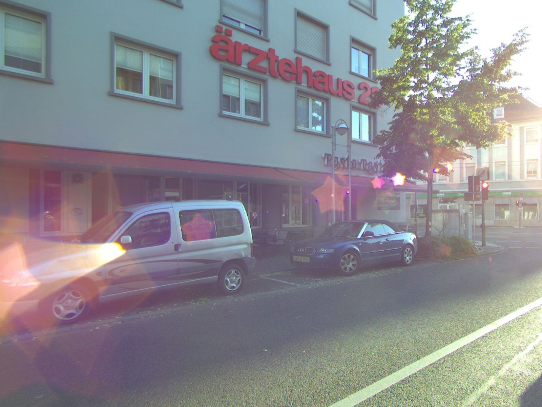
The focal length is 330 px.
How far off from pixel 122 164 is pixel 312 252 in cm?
490

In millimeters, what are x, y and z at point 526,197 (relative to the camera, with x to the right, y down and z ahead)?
(27632, -659, 35125)

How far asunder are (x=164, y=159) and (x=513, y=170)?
40019 mm

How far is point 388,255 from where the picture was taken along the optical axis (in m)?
9.32

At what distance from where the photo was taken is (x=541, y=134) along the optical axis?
34.9 meters

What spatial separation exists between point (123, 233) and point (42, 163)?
3129 millimetres

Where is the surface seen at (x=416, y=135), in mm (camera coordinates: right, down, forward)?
(5505, -2469, 12488)

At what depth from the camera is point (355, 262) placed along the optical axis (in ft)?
27.4

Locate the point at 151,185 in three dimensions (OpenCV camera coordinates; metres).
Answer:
(-5.30, -0.76, 14.99)

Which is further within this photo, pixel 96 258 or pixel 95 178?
pixel 95 178

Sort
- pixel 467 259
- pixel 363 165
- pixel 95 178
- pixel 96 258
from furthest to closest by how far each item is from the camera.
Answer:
pixel 363 165 > pixel 95 178 > pixel 467 259 > pixel 96 258

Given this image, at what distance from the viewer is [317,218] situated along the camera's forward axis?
14.1 metres

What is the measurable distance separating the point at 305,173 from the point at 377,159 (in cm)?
557

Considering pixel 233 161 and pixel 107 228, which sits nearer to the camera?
pixel 107 228

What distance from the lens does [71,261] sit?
4.74 metres

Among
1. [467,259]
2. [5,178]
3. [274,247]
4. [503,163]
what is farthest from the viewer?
[503,163]

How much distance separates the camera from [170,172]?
8374 mm

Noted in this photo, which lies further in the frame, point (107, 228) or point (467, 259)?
point (467, 259)

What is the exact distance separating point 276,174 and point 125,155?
4.52 m

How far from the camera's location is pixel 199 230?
6.72m

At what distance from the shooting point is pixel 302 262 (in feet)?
27.2

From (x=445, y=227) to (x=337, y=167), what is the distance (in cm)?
520

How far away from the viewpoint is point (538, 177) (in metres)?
35.0
